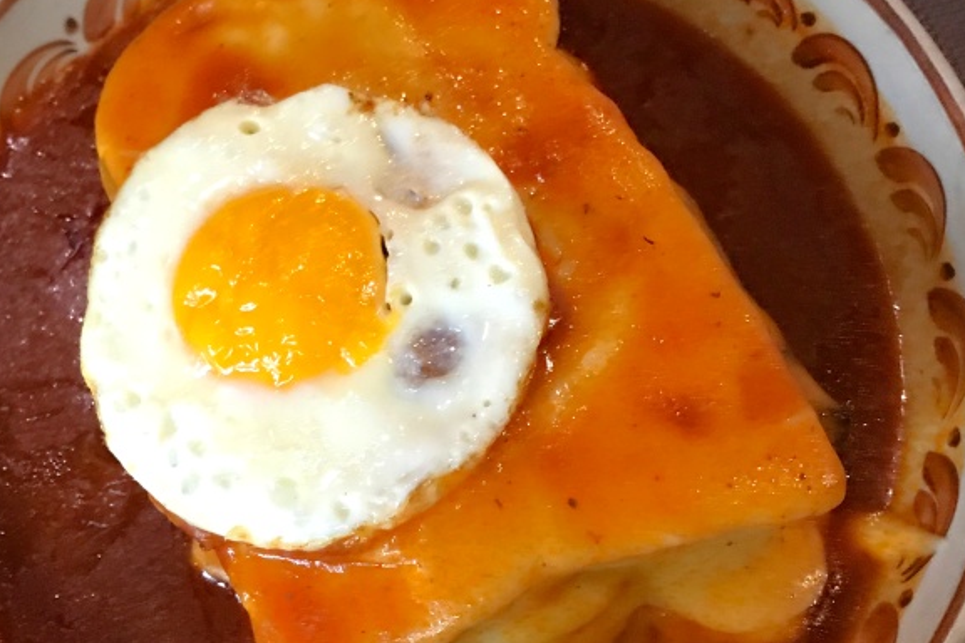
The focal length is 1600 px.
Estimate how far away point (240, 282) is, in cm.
29.0
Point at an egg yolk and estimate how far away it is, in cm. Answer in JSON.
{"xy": [283, 285], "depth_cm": 28.7}
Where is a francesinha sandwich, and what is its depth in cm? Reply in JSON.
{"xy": [431, 350], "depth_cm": 29.1}
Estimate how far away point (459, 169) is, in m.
0.298
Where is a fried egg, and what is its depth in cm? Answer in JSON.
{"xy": [309, 317], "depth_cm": 28.7}
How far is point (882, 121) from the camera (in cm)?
32.0
